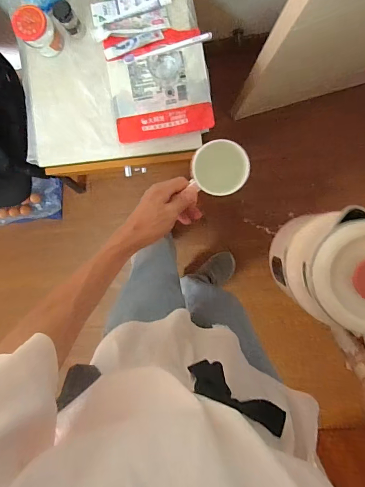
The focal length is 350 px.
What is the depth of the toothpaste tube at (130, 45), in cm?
79.6
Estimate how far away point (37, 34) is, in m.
0.73
